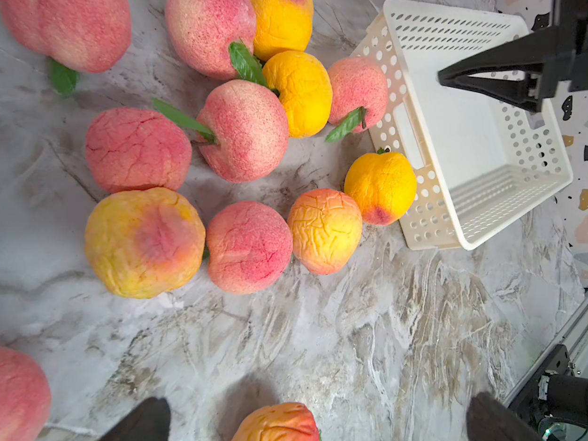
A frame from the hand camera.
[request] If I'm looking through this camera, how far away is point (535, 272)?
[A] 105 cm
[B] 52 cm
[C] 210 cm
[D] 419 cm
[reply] [B]
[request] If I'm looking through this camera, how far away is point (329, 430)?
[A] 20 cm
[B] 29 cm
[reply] [B]
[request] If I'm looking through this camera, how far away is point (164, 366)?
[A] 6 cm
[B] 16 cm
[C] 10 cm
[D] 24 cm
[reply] [D]
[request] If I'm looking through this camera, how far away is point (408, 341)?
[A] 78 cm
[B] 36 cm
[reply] [B]
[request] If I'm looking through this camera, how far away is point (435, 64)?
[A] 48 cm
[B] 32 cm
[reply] [A]
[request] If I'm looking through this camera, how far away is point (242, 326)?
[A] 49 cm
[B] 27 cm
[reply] [B]
